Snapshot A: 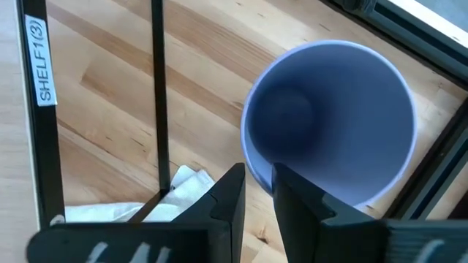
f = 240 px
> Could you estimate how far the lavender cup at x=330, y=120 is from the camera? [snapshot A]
17.3 centimetres
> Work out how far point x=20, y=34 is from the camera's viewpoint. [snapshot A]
8.5 centimetres
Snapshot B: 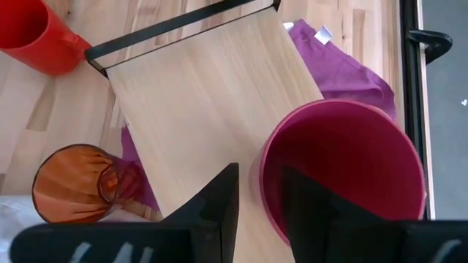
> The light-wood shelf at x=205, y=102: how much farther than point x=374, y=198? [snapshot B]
10.8 centimetres
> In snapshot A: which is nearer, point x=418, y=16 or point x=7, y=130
point x=7, y=130
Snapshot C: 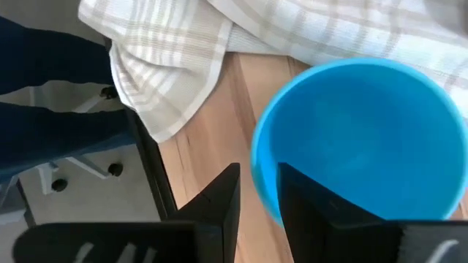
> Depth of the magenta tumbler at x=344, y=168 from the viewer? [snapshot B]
16.5 centimetres
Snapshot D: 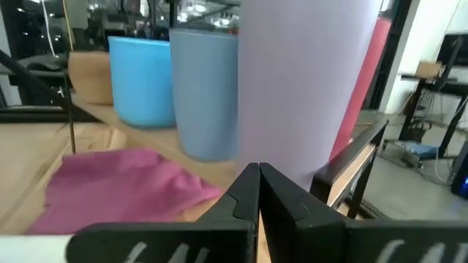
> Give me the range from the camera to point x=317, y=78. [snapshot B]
39.7 centimetres
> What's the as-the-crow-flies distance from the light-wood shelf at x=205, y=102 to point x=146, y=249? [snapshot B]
21.4 centimetres
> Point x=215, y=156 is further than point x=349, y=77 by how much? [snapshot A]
11.1 centimetres
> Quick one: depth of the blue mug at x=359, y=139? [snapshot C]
16.5 centimetres
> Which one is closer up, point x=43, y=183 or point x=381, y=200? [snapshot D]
point x=43, y=183
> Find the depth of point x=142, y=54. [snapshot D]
22.8 centimetres
